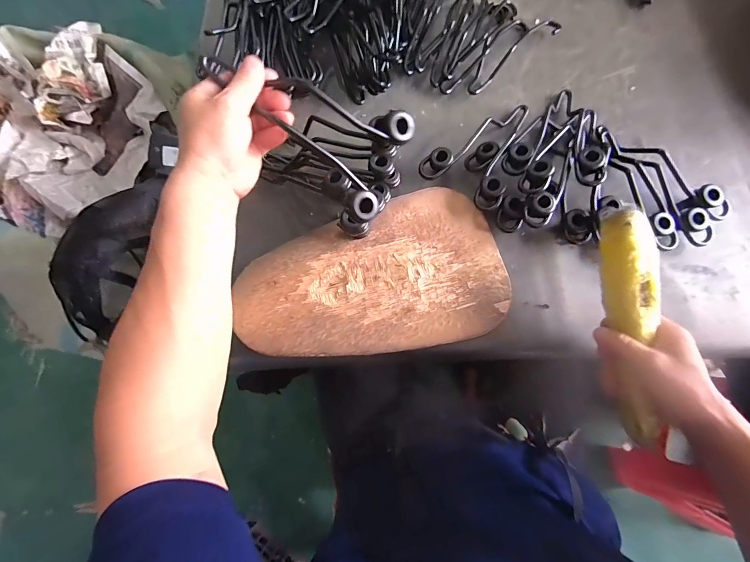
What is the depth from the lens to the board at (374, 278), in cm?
44.4
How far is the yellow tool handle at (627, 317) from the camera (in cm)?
36.4
